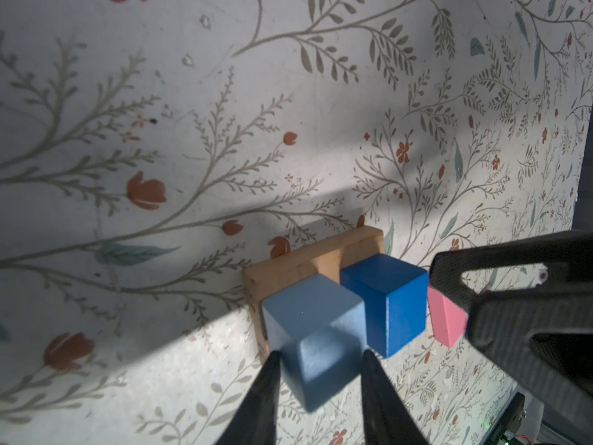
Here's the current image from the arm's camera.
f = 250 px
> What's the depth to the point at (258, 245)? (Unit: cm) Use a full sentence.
The estimated depth of the point at (258, 245) from the camera is 11.4 centimeters.
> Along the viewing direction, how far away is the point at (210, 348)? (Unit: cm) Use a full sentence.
The point at (210, 348) sits 11.2 centimeters from the camera.
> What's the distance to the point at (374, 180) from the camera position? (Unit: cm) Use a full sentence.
The point at (374, 180) lies at roughly 14.4 centimeters from the camera.
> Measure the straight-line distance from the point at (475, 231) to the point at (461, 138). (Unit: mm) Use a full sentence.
The distance separating the point at (475, 231) and the point at (461, 138) is roughly 89 millimeters.
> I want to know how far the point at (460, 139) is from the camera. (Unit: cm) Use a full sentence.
In camera coordinates, the point at (460, 139) has a depth of 18.2 centimeters.
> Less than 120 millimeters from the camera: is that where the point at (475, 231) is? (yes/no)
No.
